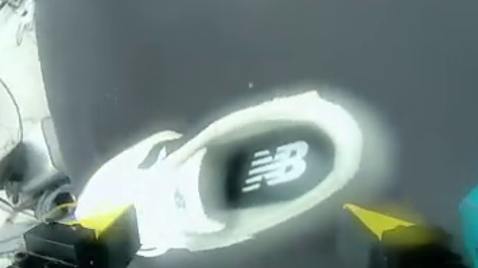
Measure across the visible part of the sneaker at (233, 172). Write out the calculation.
True size ≈ 8.6 cm
Edge pixels: (218, 118), (251, 238)
Size in pixels = √((251 - 218)² + (238 - 118)²) = 124 px
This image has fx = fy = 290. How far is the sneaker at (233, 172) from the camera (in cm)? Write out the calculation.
Depth = focal length × true size / size in pixels = 290 × 8.6 / 124 = 20.1 cm
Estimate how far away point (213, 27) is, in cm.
29.0
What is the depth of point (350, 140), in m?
0.147
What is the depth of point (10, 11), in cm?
147.8
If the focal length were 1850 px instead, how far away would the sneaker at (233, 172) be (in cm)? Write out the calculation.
Depth = focal length × true size / size in pixels = 1850 × 8.6 / 124 = 128.3 cm
